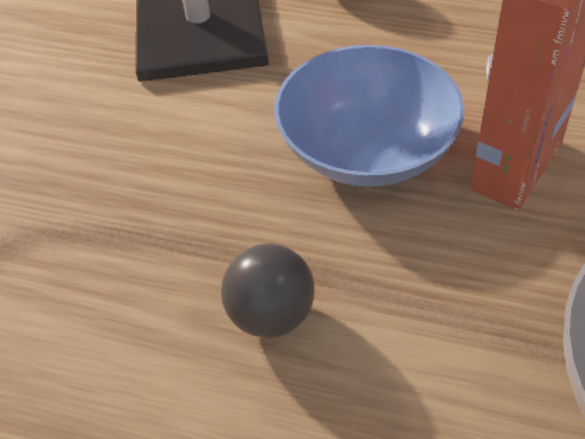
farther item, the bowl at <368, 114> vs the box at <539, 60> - the bowl
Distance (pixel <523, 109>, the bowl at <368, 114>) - 157 millimetres
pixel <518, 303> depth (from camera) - 473 millimetres
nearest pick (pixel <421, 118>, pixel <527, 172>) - pixel <527, 172>
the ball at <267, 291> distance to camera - 431 millimetres
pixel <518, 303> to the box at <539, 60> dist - 156 millimetres
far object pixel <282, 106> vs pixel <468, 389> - pixel <282, 106>
